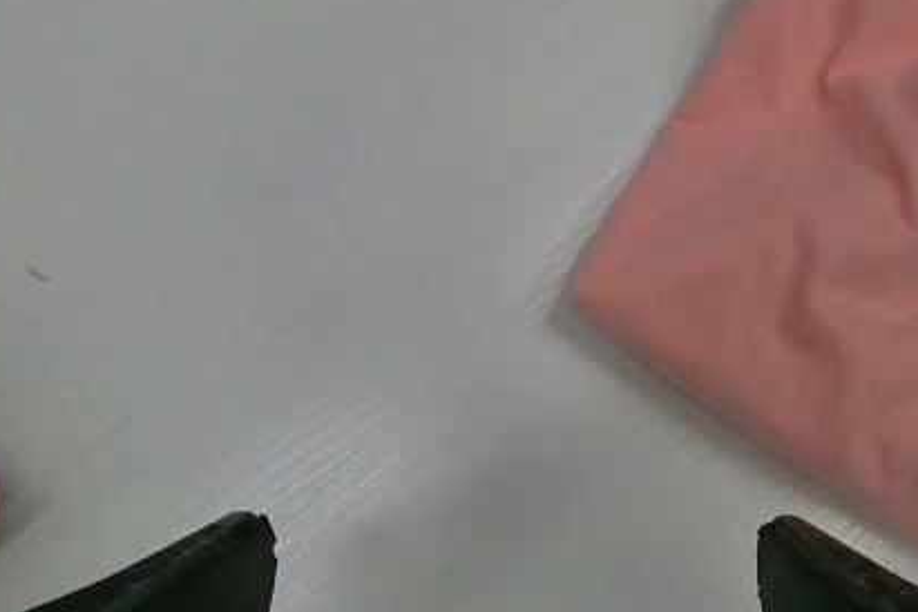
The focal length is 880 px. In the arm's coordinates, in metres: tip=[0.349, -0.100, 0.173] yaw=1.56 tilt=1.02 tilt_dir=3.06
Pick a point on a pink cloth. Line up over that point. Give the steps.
Pink cloth: at (872, 246)
Spot straight below the gripper: (482, 531)
Gap right in the picture: about 0.132 m
Gap up in the picture: about 0.095 m
Picture right, in the arm's axes = (cos(yaw), sin(yaw)) = (cos(1.56), sin(1.56)) = (0.011, 1.000)
Picture up, in the arm's axes = (-sin(yaw), cos(yaw)) = (-1.000, 0.011)
Move = gap right * picture right + gap up * picture up = 0.132 * (0.011, 1.000) + 0.095 * (-1.000, 0.011) = (-0.094, 0.133) m
New position = tip + move = (0.349, -0.100) + (-0.094, 0.133) = (0.255, 0.033) m
Length of the move = sqrt((-0.094)^2 + 0.133^2) = 0.163 m
Lined up before the move (within 0.02 m)? 0.163 >= 0.02, so no
